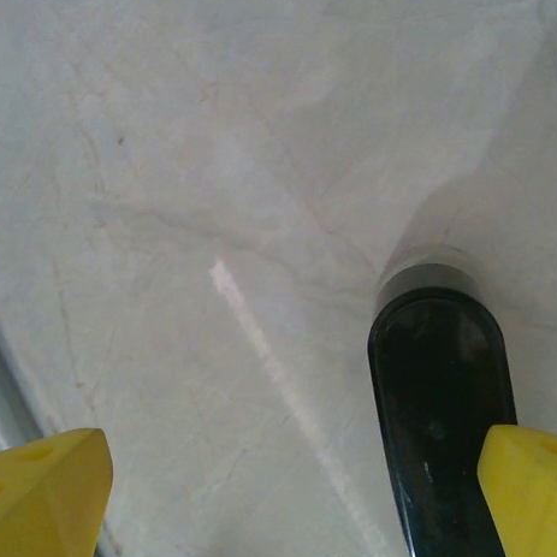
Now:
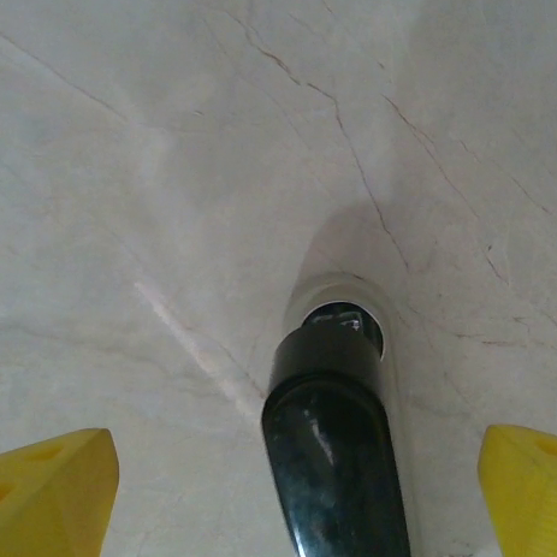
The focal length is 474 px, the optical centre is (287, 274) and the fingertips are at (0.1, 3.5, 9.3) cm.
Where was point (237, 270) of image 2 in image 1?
[394, 173]
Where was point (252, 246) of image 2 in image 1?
[415, 148]
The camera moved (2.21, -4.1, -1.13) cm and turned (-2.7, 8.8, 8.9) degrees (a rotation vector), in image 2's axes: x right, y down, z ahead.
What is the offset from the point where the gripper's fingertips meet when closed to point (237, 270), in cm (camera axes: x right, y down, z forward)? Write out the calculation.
Same point in image 1: (394, 173)
Lens distortion: small
Corrected for the turn = (394, 173) rotated by (2.7, -8.8, -8.9) degrees = (302, 142)
Shift in y = 142 - 270 = -128 px
Pixels from centre = 142 - 274 = -132 px
Depth = (focal length * move down - pixels from centre * move ahead) / shift = (474 * (-4.1) - (-132) * (-1.13)) / (-128) = (-1943.4 - 149.16) / (-128) = -2092.56 / (-128) = 16.3 cm
Right of the camera = (x - centre x) * depth / focal length = (237 - 287) * 16.3 / 474 = -1.7 cm
Down from the camera = (y - centre y) * depth / focal length = (270 - 274) * 16.3 / 474 = -0.1 cm
Offset = (right, down, depth) - fingertips = (-1.7, -0.1, 16.3) - (0.1, 3.5, 9.3) = (-1.8, -3.6, 7.0) cm
If I closed now, would that point be between the fingertips? no
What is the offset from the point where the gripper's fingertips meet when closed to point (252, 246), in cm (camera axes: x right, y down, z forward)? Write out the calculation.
Same point in image 1: (415, 148)
Lens distortion: small
Corrected for the turn = (415, 148) rotated by (2.7, -8.8, -8.9) degrees = (319, 115)
Shift in y = 115 - 246 = -131 px
Pixels from centre = 115 - 274 = -159 px
Depth = (focal length * move down - pixels from centre * move ahead) / shift = (474 * (-4.1) - (-159) * (-1.13)) / (-131) = (-1943.4 - 179.67) / (-131) = -2123.07 / (-131) = 16.2 cm
Right of the camera = (x - centre x) * depth / focal length = (252 - 287) * 16.2 / 474 = -1.2 cm
Down from the camera = (y - centre y) * depth / focal length = (246 - 274) * 16.2 / 474 = -1.0 cm
Offset = (right, down, depth) - fingertips = (-1.2, -1.0, 16.2) - (0.1, 3.5, 9.3) = (-1.3, -4.5, 6.9) cm
If I closed now, would that point be between the fingertips? no
